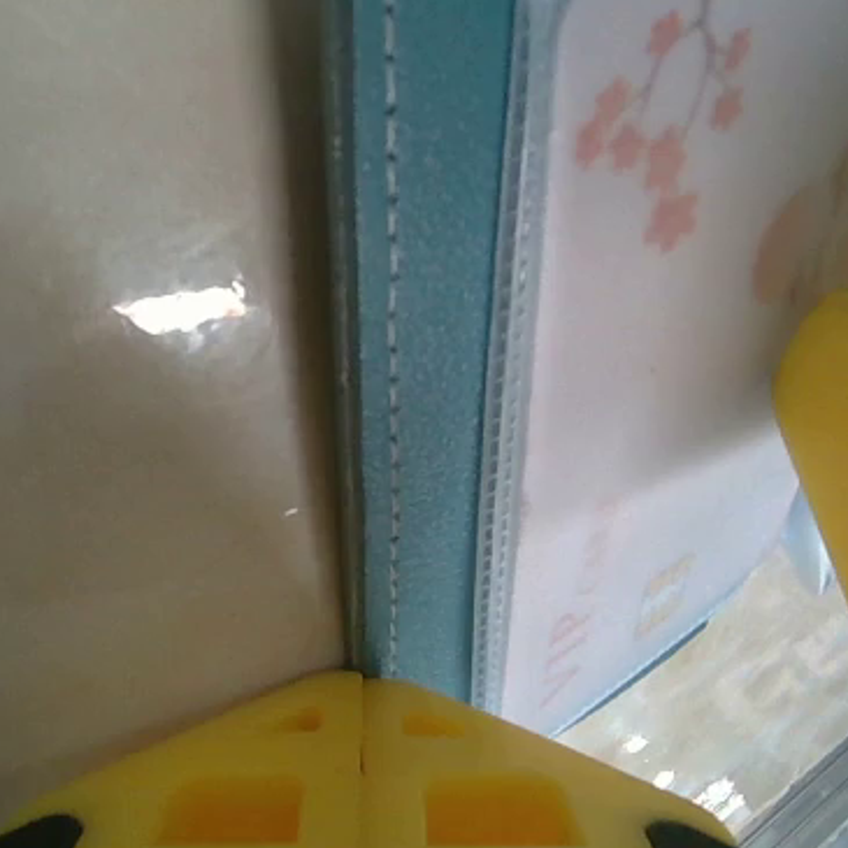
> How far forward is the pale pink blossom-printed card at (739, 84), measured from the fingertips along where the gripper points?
0.7 cm
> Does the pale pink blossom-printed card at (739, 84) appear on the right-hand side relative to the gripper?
Yes
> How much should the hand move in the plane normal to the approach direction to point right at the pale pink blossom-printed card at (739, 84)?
Right by 3.0 cm / up by 6.2 cm
